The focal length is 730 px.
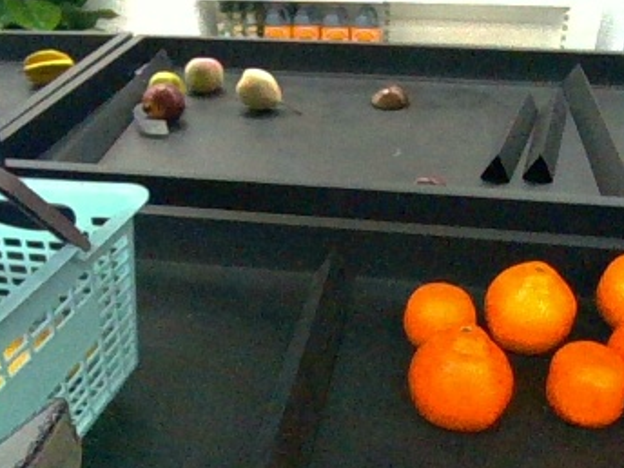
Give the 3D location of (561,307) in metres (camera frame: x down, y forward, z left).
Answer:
(0.077, 0.755, -0.260)

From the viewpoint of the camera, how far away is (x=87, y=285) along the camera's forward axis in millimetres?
575

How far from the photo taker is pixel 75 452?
9.5 centimetres

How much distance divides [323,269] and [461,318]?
17.1 cm

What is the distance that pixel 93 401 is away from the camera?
0.629 meters

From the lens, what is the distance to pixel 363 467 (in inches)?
25.56

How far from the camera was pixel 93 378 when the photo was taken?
0.618m

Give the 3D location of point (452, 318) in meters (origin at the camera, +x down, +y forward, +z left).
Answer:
(0.089, 0.760, -0.148)

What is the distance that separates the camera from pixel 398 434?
682 millimetres

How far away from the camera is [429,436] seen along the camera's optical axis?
2.233ft

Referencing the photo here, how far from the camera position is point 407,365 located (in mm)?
765

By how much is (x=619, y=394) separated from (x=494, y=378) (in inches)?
4.59

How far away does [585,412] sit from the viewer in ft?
2.180

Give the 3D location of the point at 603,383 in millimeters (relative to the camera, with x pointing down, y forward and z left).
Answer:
(137, 660, -267)
